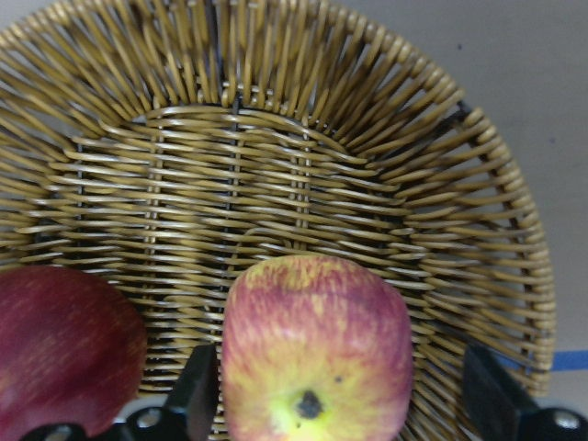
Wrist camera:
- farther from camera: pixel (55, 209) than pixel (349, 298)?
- Yep.
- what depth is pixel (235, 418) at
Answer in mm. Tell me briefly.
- 132 mm.
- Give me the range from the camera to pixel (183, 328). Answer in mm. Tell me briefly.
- Depth: 192 mm.
